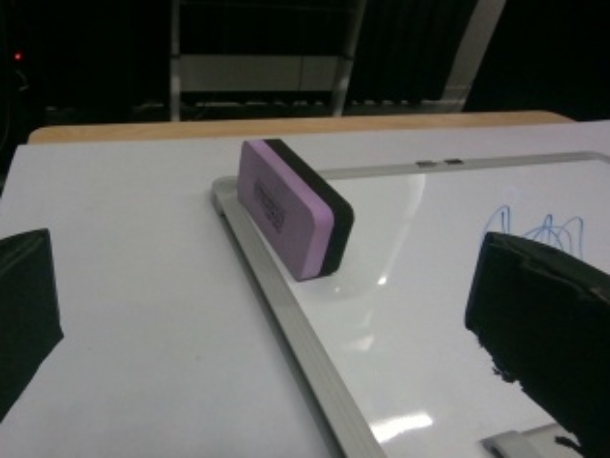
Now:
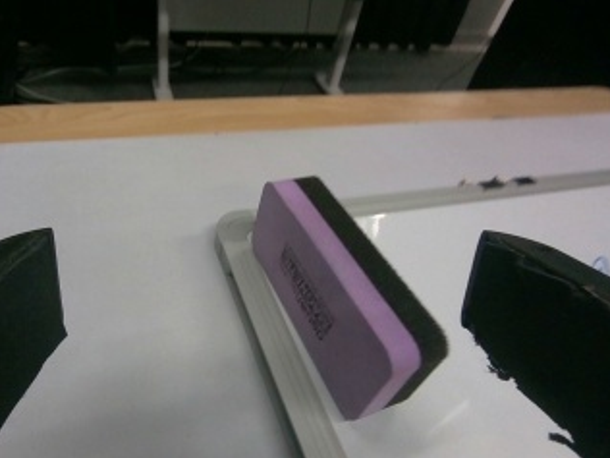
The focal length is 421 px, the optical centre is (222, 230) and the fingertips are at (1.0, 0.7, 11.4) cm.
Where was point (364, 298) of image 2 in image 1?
[301, 189]
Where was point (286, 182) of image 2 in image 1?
[257, 141]
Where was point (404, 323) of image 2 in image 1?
[326, 202]
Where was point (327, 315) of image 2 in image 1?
[281, 212]
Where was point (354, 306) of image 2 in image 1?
[294, 195]
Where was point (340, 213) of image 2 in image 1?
[292, 155]
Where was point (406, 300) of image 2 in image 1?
[328, 191]
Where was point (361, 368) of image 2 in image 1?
[300, 234]
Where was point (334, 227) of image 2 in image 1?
[287, 160]
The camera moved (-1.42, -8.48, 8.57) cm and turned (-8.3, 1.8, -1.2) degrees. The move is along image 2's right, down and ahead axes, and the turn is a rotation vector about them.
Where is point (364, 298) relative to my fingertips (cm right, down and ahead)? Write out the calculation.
In image 1: (301, 189)
Lens distortion: small
With the camera's turn undone = (301, 189) rotated by (8.3, -1.8, 1.2) degrees = (291, 128)
Parallax in y = 128 - 298 = -170 px
Pixels from centre = 128 - 230 = -102 px
Depth = (focal length × move down - pixels from centre × move ahead) / parallax = (421 × (-8.48) - (-102) × 8.57) / (-170) = (-3570.08 - (-874.14)) / (-170) = -2695.94 / (-170) = 15.9 cm
Right of the camera = (x - centre x) × depth / focal length = (364 - 222) × 15.9 / 421 = 5.4 cm
Down from the camera = (y - centre y) × depth / focal length = (298 - 230) × 15.9 / 421 = 2.6 cm
From the fingertips = (right, down, depth) - fingertips = (5.4, 2.6, 15.9) - (1.0, 0.7, 11.4) = (4.4, 1.9, 4.5) cm
Between the fingers? no
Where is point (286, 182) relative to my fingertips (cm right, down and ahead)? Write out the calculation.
In image 1: (257, 141)
Lens distortion: small
With the camera's turn undone = (257, 141) rotated by (8.3, -1.8, 1.2) degrees = (247, 76)
Parallax in y = 76 - 182 = -106 px
Pixels from centre = 76 - 230 = -154 px
Depth = (focal length × move down - pixels from centre × move ahead) / parallax = (421 × (-8.48) - (-154) × 8.57) / (-106) = (-3570.08 - (-1319.78)) / (-106) = -2250.3 / (-106) = 21.2 cm
Right of the camera = (x - centre x) × depth / focal length = (286 - 222) × 21.2 / 421 = 3.2 cm
Down from the camera = (y - centre y) × depth / focal length = (182 - 230) × 21.2 / 421 = -2.4 cm
From the fingertips = (right, down, depth) - fingertips = (3.2, -2.4, 21.2) - (1.0, 0.7, 11.4) = (2.2, -3.1, 9.8) cm
Between the fingers? no
